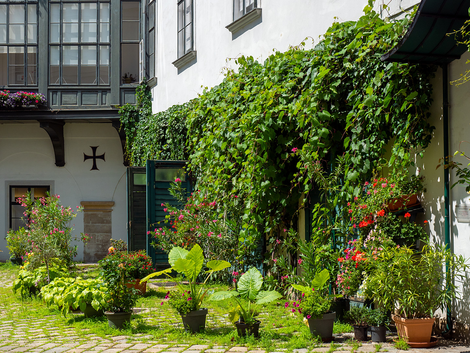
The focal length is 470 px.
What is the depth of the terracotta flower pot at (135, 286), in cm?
689.5
